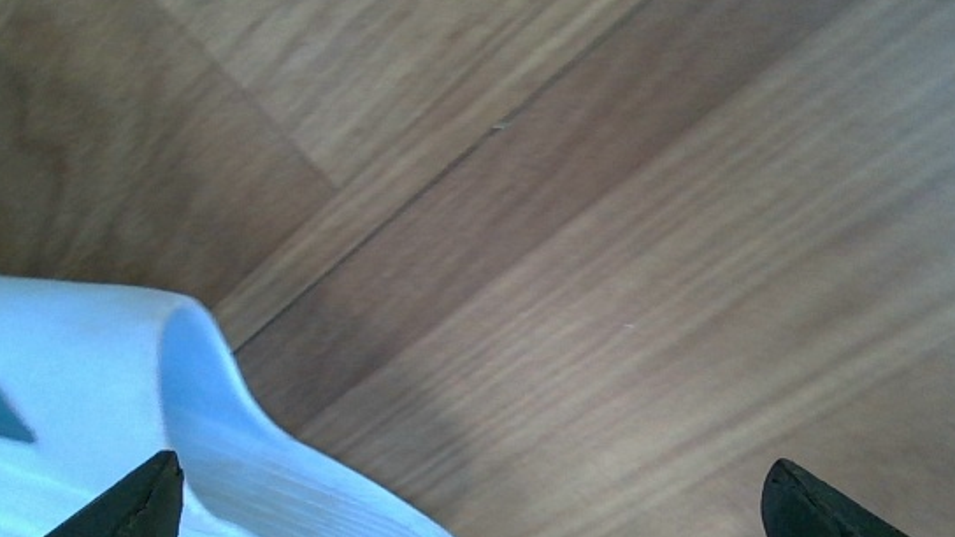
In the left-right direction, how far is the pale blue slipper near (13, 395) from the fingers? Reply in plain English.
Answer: Approximately 106mm to the left.
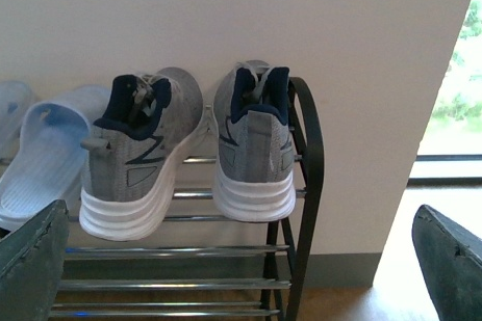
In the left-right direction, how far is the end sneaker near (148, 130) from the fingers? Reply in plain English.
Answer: Approximately 60mm to the left.
